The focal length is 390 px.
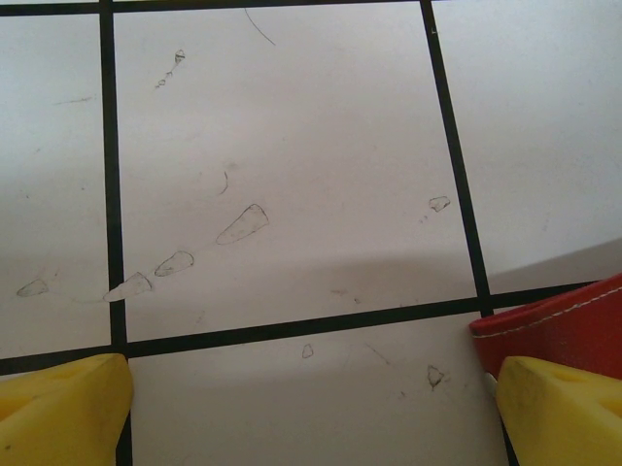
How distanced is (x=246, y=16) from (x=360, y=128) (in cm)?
5.0

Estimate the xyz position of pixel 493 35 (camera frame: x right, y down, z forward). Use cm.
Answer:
(6.0, -6.6, 12.5)

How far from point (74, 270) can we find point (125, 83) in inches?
2.17

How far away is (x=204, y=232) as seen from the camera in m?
0.105

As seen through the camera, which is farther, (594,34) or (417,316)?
(594,34)

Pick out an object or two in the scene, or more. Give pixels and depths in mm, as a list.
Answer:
- card holder (569, 325): 95 mm

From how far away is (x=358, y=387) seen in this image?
0.333 ft

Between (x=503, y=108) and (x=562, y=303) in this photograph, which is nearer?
(x=562, y=303)

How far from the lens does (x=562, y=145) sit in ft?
0.394

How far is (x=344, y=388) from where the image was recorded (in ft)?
0.332

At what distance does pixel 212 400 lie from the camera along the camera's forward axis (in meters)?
0.098

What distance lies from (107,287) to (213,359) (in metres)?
0.034

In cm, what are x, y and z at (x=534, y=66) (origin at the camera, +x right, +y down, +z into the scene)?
(7.3, -5.5, 12.4)

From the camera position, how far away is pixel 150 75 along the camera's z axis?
0.112 m

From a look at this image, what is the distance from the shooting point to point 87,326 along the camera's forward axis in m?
0.098

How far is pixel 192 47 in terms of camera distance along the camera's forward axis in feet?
0.375

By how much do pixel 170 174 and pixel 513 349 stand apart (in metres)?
0.102
